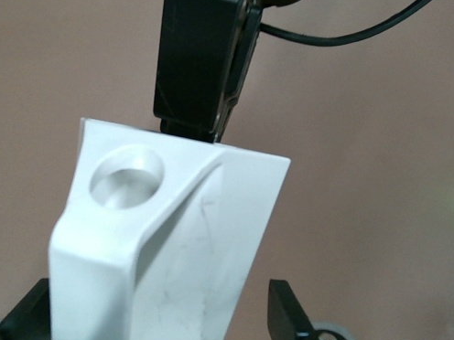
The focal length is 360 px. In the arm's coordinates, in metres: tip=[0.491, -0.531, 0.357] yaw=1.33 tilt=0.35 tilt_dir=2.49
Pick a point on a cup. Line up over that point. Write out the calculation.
Cup: pixel (166, 263)
Where the gripper would land: (163, 300)
Error right in the picture ≈ 0.000 m
Error up in the picture ≈ 0.018 m
Picture right, in the arm's axes = (cos(yaw), sin(yaw)) = (cos(1.33), sin(1.33)) = (0.238, 0.971)
Picture up, in the arm's axes = (-sin(yaw), cos(yaw)) = (-0.971, 0.238)
Move = error right × picture right + error up × picture up = 0.000 × (0.238, 0.971) + 0.018 × (-0.971, 0.238) = (-0.017, 0.004) m
Target = tip + move = (0.491, -0.531) + (-0.017, 0.004) = (0.474, -0.527) m
Length of the move = √((-0.017)² + 0.004²) = 0.017 m
Lined up before moving (within 0.02 m)? 0.017 < 0.02, so yes
